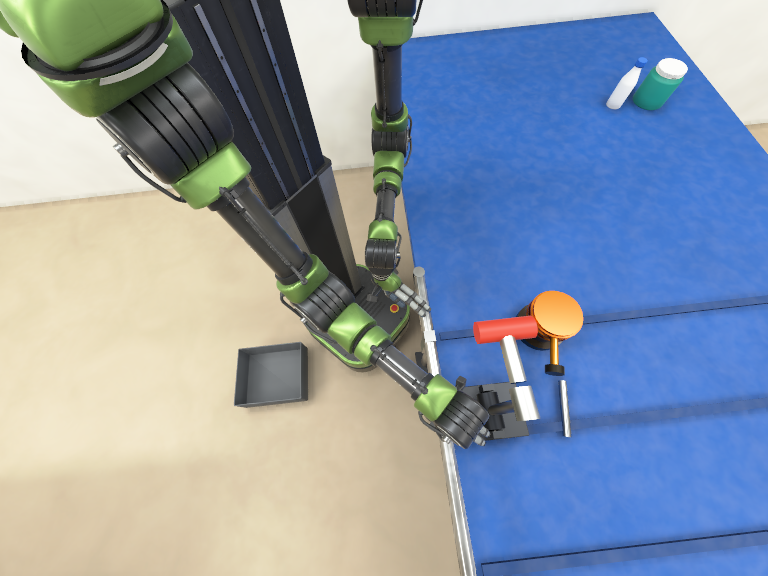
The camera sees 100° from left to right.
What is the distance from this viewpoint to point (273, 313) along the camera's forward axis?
78.50 inches

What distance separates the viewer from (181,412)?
1.777 metres

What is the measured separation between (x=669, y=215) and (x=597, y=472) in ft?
3.108

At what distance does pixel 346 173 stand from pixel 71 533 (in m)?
2.559

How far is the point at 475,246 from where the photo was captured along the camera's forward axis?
1155mm

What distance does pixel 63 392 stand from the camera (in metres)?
1.848

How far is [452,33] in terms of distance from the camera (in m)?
1.679

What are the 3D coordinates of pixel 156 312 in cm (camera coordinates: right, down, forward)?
(-143.6, 15.5, 202.9)

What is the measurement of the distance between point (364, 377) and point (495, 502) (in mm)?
1055

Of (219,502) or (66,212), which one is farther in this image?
(66,212)

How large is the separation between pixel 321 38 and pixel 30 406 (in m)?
2.579

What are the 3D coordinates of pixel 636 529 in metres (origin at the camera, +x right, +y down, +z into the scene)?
(0.633, 0.605, 0.805)

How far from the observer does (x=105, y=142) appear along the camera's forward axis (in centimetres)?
203.9

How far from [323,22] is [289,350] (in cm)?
171.6

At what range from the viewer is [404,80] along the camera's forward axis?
1542mm

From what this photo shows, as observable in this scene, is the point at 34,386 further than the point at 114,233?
No

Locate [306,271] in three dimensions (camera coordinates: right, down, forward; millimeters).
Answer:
(-139, -29, 575)

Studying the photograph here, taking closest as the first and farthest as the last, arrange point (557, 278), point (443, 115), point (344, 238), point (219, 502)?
point (557, 278), point (344, 238), point (443, 115), point (219, 502)

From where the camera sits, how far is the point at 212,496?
63.29 inches

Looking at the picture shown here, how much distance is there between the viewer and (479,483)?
2.818ft

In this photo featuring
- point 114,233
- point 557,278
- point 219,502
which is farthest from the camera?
point 114,233

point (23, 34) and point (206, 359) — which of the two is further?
point (206, 359)

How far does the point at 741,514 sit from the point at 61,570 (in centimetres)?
262.6
